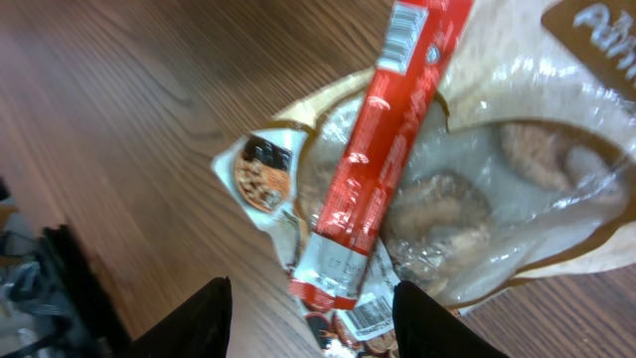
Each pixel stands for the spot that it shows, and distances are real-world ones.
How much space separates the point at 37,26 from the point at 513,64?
1.515 ft

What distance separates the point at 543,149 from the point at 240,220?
17.9 cm

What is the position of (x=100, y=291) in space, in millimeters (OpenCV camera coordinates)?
(-203, 108, 302)

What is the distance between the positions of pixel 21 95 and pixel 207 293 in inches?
17.60

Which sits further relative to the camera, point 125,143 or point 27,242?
point 27,242

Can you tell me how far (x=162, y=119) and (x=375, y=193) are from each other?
0.653 ft

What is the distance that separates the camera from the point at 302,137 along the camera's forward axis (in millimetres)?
176

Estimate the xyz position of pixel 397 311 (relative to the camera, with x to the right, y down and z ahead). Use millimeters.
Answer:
(24, 38, 91)

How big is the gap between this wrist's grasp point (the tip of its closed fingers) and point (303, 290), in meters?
0.064

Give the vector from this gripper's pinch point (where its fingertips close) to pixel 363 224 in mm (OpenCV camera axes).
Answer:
(22, -14, 52)

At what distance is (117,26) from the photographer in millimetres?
288

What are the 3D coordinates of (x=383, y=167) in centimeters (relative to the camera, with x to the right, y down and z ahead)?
(3.0, -0.5, 14.4)

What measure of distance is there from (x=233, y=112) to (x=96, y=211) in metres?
0.189

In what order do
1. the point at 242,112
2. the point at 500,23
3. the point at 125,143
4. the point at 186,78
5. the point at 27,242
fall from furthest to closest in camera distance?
the point at 27,242, the point at 125,143, the point at 186,78, the point at 242,112, the point at 500,23

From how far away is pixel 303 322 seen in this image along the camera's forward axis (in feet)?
0.676

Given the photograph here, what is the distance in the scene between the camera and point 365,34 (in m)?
0.183

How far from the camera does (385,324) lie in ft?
0.503

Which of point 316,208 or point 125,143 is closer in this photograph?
point 316,208

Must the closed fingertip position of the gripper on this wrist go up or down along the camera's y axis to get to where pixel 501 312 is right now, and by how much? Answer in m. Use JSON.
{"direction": "down", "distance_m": 0.031}

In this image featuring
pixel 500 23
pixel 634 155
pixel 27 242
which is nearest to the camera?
pixel 634 155

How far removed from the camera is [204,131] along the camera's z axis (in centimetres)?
24.1

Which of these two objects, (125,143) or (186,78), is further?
(125,143)

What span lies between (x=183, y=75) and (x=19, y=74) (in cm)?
27.4

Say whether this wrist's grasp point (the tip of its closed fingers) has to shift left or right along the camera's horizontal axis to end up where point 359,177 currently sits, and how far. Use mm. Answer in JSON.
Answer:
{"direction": "right", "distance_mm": 20}

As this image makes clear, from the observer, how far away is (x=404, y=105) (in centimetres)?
14.4

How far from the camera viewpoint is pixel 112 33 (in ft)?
0.954

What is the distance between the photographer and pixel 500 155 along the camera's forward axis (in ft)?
0.442
